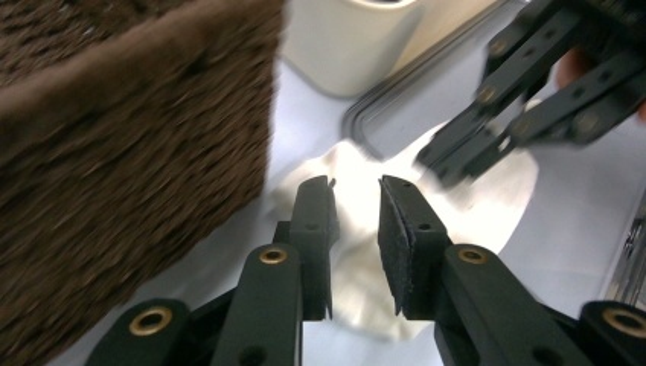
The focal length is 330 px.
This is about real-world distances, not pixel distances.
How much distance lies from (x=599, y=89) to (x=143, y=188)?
168 mm

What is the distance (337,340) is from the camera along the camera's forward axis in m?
0.156

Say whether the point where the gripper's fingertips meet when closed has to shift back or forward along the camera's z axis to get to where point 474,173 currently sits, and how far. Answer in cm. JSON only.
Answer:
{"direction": "forward", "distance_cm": 3.2}

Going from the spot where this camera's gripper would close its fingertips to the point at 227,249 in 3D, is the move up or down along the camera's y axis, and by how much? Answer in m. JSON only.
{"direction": "down", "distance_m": 0.026}

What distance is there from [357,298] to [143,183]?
101mm

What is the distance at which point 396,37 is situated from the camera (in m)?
0.191

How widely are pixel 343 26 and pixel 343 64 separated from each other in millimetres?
26

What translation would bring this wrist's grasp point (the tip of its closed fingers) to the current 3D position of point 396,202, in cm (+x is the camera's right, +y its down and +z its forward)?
(0.9, -0.3, -3.0)

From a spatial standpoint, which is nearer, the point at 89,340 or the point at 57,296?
the point at 57,296

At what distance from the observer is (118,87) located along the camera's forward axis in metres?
0.064

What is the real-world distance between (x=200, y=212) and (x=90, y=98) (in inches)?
3.40

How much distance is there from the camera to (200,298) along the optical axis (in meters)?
0.152

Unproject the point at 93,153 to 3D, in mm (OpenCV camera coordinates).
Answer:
(-51, -7, 73)

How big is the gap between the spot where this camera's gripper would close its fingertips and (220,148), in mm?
50

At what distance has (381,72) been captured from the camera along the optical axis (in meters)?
0.224

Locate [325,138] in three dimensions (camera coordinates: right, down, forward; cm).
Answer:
(0.1, -2.8, 20.9)

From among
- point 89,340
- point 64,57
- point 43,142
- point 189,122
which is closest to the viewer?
point 43,142

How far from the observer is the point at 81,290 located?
0.115 metres

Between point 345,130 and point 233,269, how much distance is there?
10.8 cm

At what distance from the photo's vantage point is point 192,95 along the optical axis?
8.4 centimetres

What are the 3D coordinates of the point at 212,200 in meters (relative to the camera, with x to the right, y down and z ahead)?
(-0.048, 0.008, 0.142)

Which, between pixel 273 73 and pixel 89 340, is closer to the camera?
pixel 273 73

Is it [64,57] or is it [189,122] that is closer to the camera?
[189,122]

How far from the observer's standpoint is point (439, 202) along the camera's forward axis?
0.517 ft

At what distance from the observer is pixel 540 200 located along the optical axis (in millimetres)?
221

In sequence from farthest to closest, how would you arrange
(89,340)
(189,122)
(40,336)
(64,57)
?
(64,57) > (89,340) > (40,336) > (189,122)
